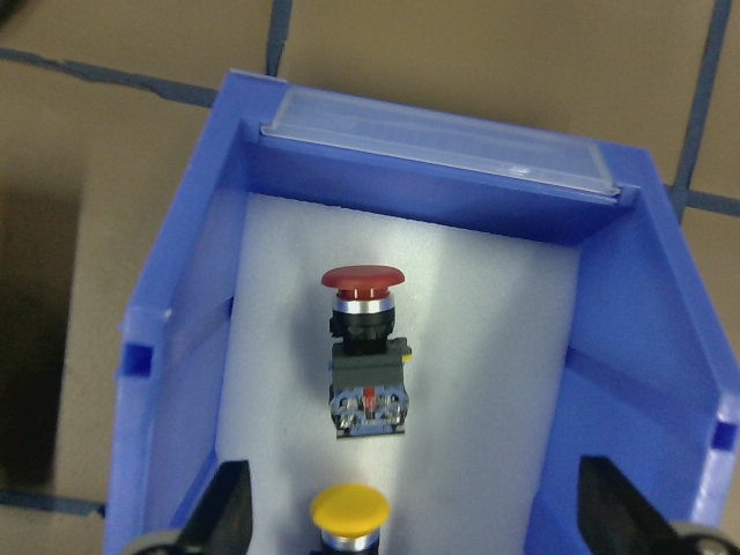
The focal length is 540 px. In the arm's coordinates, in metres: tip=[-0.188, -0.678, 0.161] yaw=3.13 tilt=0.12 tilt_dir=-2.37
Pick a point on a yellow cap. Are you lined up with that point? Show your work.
Yellow cap: at (350, 511)
Spot straight below the gripper: (382, 397)
Error right in the image ≈ -0.015 m
Error up in the image ≈ -0.061 m
Image right, in the arm's axes = (cos(yaw), sin(yaw)) = (cos(3.13), sin(3.13)) = (-1.000, 0.012)
Image up, in the arm's axes = (-sin(yaw), cos(yaw)) = (-0.012, -1.000)
Move = error right × image right + error up × image up = -0.015 × (-1.000, 0.012) + (-0.061) × (-0.012, -1.000) = (0.016, 0.061) m
Goal = tip + move = (-0.188, -0.678) + (0.016, 0.061) = (-0.172, -0.617) m
Distance to move = √(0.016² + 0.061²) = 0.063 m
Lined up (within 0.02 m)? 0.063 ≥ 0.02, so no
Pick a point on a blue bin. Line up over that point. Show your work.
Blue bin: at (649, 399)
Spot straight below the gripper: (382, 397)
Error right in the image ≈ 0.104 m
Error up in the image ≈ 0.005 m
Image right, in the arm's axes = (cos(yaw), sin(yaw)) = (cos(3.13), sin(3.13)) = (-1.000, 0.012)
Image up, in the arm's axes = (-sin(yaw), cos(yaw)) = (-0.012, -1.000)
Move = error right × image right + error up × image up = 0.104 × (-1.000, 0.012) + 0.005 × (-0.012, -1.000) = (-0.104, -0.004) m
Goal = tip + move = (-0.188, -0.678) + (-0.104, -0.004) = (-0.292, -0.682) m
Distance to move = √((-0.104)² + (-0.004)²) = 0.104 m
Lined up before the move (within 0.02 m)? 0.104 ≥ 0.02, so no
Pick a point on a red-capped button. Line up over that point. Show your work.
Red-capped button: at (359, 282)
Spot straight below the gripper: (382, 397)
Error right in the image ≈ -0.011 m
Error up in the image ≈ 0.054 m
Image right, in the arm's axes = (cos(yaw), sin(yaw)) = (cos(3.13), sin(3.13)) = (-1.000, 0.012)
Image up, in the arm's axes = (-sin(yaw), cos(yaw)) = (-0.012, -1.000)
Move = error right × image right + error up × image up = -0.011 × (-1.000, 0.012) + 0.054 × (-0.012, -1.000) = (0.010, -0.054) m
Goal = tip + move = (-0.188, -0.678) + (0.010, -0.054) = (-0.178, -0.732) m
Distance to move = √(0.010² + (-0.054)²) = 0.055 m
Lined up before the move (within 0.02 m)? 0.055 ≥ 0.02, so no
